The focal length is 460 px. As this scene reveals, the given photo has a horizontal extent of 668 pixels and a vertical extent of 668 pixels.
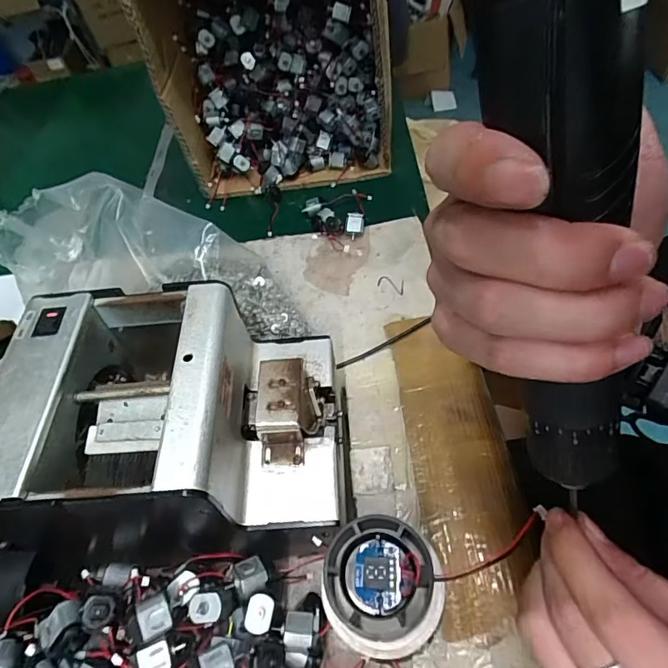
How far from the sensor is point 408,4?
1739 mm

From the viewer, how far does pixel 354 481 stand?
34.2 cm

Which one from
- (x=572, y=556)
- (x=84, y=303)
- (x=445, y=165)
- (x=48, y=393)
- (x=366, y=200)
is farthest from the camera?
(x=366, y=200)

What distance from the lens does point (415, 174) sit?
0.536m

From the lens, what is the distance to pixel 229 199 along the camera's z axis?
0.559 metres

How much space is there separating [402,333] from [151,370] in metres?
0.206

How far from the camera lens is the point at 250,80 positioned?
0.544m

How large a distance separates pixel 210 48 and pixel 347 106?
178mm

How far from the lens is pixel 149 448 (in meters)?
0.242

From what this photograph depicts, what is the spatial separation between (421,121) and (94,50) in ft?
6.327

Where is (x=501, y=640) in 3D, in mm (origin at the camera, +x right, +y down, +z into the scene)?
(97, 177, 274)

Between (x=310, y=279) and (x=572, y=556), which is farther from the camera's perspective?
(x=310, y=279)

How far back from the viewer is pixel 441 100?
1.874m

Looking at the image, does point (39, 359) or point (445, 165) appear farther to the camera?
point (39, 359)

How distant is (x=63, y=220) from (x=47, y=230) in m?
0.012

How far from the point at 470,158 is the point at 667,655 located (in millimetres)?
175

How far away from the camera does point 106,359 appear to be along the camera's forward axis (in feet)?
0.963

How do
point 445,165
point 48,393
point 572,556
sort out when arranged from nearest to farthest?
point 445,165 < point 572,556 < point 48,393

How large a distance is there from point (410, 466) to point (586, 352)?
0.224m

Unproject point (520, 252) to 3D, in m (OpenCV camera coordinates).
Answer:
(0.052, -0.023, 0.128)

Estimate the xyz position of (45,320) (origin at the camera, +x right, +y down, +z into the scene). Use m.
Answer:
(-0.166, -0.008, 0.266)

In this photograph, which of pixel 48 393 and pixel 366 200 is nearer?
pixel 48 393

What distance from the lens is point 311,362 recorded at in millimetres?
315
